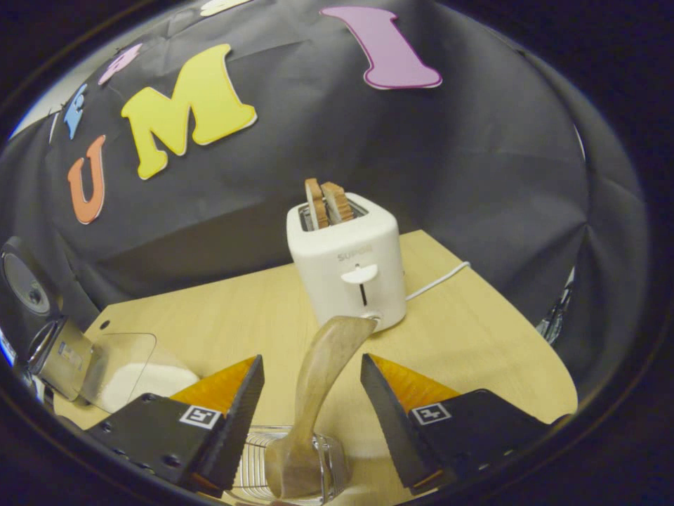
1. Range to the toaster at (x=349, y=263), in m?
Somewhere near 0.243 m.
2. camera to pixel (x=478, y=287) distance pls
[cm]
Maybe 32.6 cm.
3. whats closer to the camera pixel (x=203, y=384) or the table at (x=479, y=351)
Looks like pixel (x=203, y=384).
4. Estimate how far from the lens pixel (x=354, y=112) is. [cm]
The depth is 34.1 cm.
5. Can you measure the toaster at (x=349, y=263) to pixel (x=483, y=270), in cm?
Around 44.0 cm, point to point.
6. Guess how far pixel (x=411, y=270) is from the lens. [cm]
Close to 40.6 cm.
